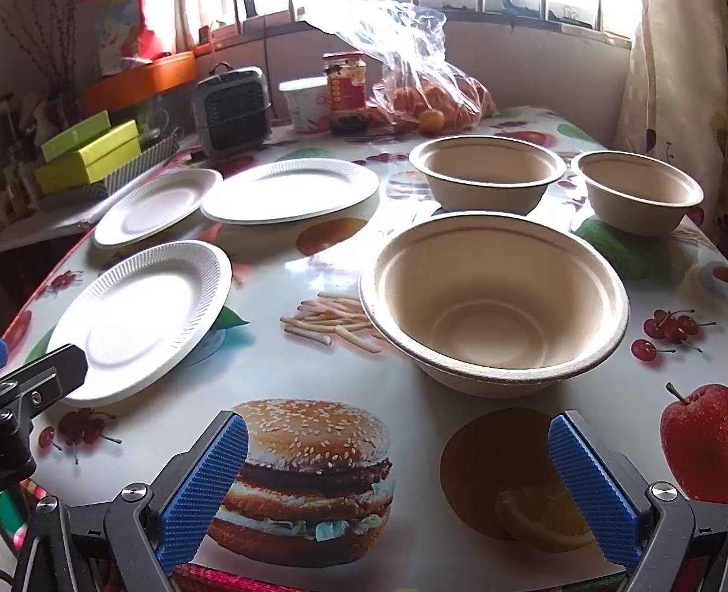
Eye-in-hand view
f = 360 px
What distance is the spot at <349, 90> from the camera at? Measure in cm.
49.1
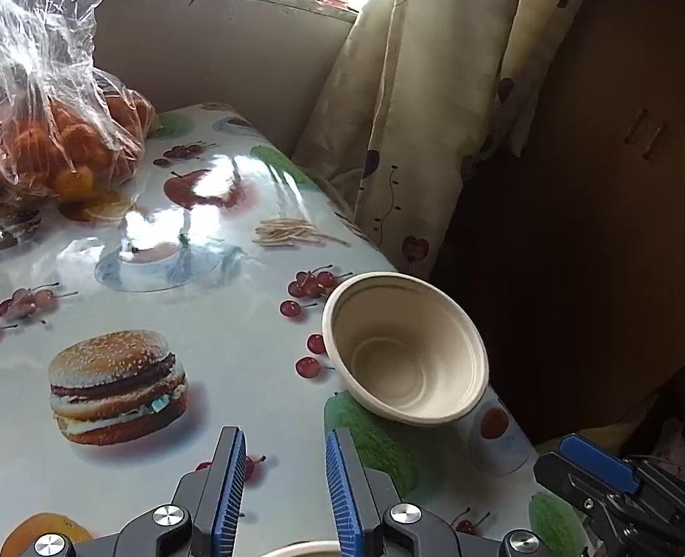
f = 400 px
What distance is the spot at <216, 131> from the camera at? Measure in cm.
50.0
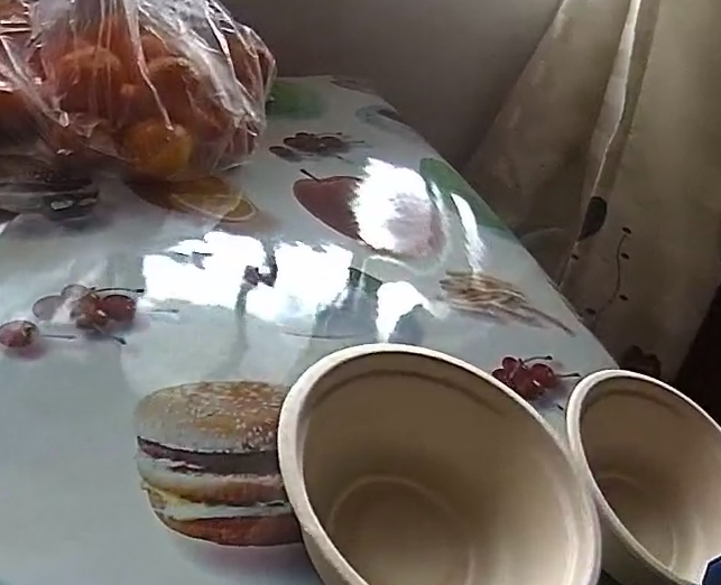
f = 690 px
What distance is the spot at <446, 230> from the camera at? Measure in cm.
49.4
